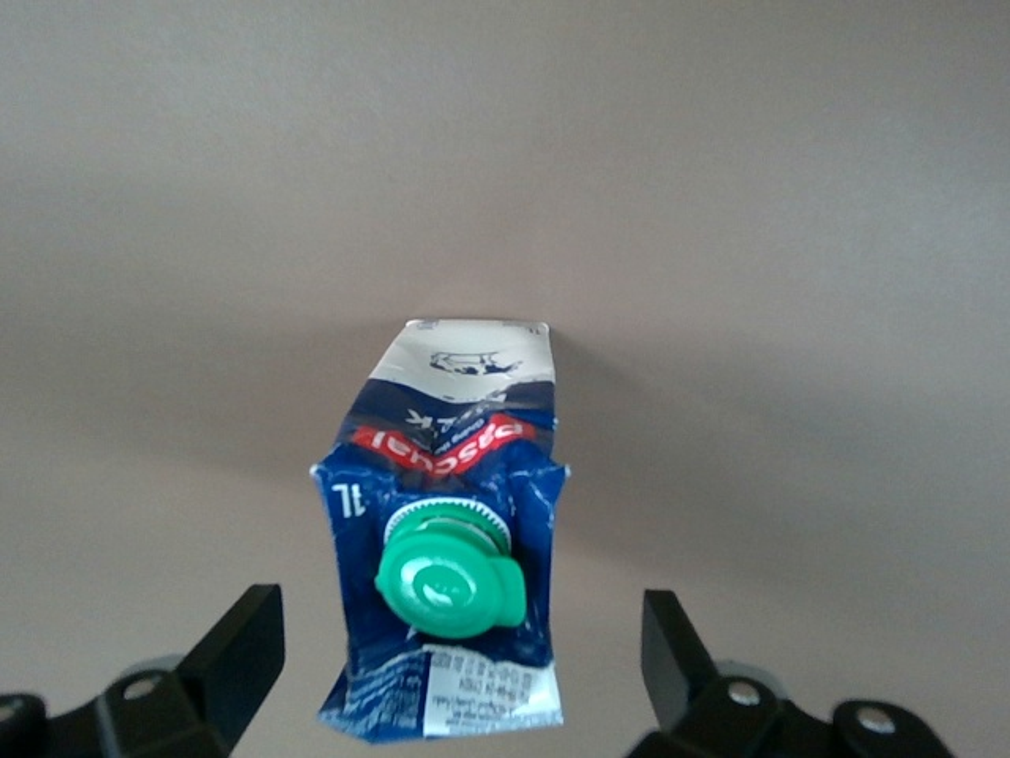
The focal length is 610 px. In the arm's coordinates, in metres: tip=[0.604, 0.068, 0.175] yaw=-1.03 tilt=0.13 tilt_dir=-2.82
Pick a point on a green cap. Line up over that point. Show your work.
Green cap: at (450, 581)
Spot straight below the gripper: (468, 603)
Gap right in the image: about -0.002 m
Gap up in the image: about 0.021 m
Image right, in the arm's axes = (cos(yaw), sin(yaw)) = (cos(-1.03), sin(-1.03)) = (0.515, -0.857)
Image up, in the arm's axes = (-sin(yaw), cos(yaw)) = (0.857, 0.515)
Move = gap right * image right + gap up * image up = -0.002 * (0.515, -0.857) + 0.021 * (0.857, 0.515) = (0.017, 0.013) m
New position = tip + move = (0.604, 0.068) + (0.017, 0.013) = (0.621, 0.081) m
Length of the move = sqrt(0.017^2 + 0.013^2) = 0.021 m
Lined up before the move (within 0.02 m)? 0.021 >= 0.02, so no
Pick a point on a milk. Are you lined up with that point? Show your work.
Milk: at (450, 521)
Spot straight below the gripper: (468, 603)
Gap right in the image: about -0.002 m
Gap up in the image: about 0.034 m
Image right, in the arm's axes = (cos(yaw), sin(yaw)) = (cos(-1.03), sin(-1.03)) = (0.515, -0.857)
Image up, in the arm's axes = (-sin(yaw), cos(yaw)) = (0.857, 0.515)
Move = gap right * image right + gap up * image up = -0.002 * (0.515, -0.857) + 0.034 * (0.857, 0.515) = (0.028, 0.019) m
New position = tip + move = (0.604, 0.068) + (0.028, 0.019) = (0.632, 0.087) m
Length of the move = sqrt(0.028^2 + 0.019^2) = 0.034 m
Lined up (within 0.02 m)? 0.034 >= 0.02, so no
